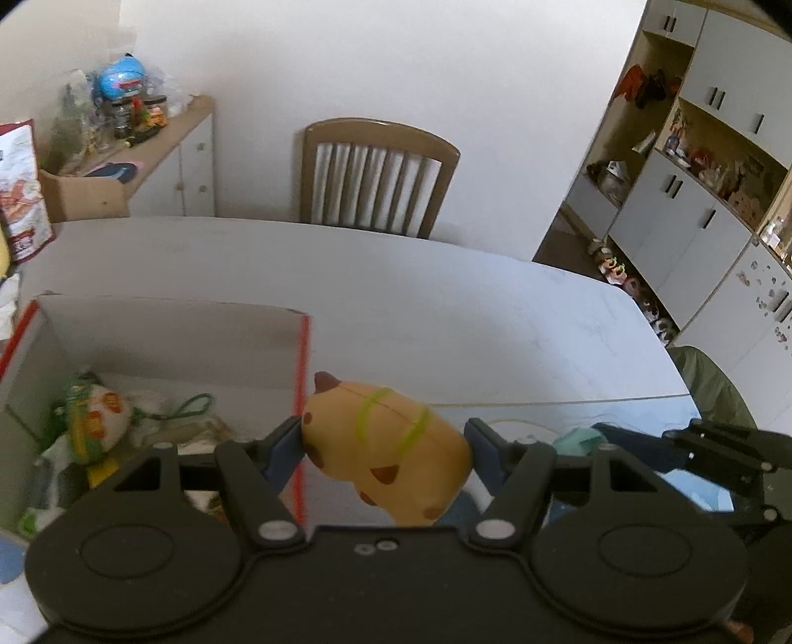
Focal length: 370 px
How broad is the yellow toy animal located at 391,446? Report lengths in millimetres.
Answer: 39 millimetres.
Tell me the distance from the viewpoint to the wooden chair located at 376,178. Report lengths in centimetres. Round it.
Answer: 107 centimetres.
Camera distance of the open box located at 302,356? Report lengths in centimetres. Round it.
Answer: 26 centimetres.
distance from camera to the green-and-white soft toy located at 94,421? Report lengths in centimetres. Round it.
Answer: 22 centimetres.
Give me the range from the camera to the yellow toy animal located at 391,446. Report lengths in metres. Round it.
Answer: 0.12 metres.
